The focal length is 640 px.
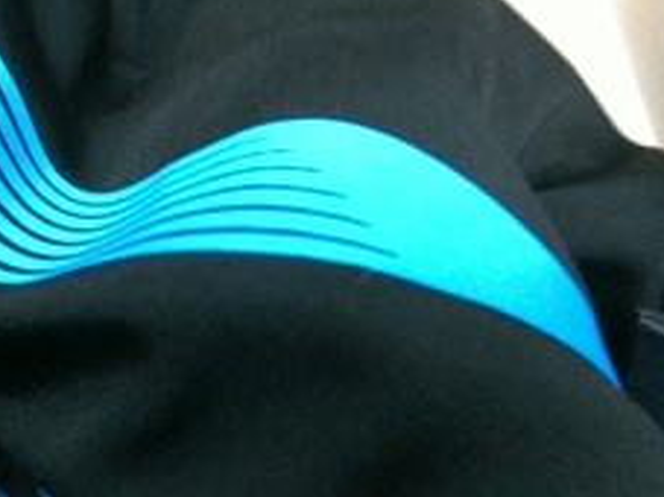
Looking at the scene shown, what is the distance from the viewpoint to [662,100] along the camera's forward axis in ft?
0.57

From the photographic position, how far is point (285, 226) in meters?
0.07

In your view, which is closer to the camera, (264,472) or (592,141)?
(264,472)

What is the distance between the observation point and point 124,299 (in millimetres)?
67

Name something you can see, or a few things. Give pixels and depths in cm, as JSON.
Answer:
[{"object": "black-and-blue garment", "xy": [250, 232], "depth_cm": 6.8}]

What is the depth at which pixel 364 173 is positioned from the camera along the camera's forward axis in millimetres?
71

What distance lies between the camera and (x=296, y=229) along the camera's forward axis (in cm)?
6.8

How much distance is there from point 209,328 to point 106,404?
1.6 cm

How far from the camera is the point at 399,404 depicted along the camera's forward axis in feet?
0.21

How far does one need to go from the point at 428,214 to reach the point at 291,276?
1.7 cm

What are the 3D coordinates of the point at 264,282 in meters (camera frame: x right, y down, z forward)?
(-0.007, 0.004, 0.066)

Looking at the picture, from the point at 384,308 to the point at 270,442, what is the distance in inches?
0.73

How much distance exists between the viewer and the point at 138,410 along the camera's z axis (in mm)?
68

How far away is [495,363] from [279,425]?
23 millimetres

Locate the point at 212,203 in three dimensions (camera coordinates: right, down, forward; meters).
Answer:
(-0.014, -0.005, 0.071)

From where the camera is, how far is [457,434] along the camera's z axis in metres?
0.06

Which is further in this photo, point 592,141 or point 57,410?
point 592,141

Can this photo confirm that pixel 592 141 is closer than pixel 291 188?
No
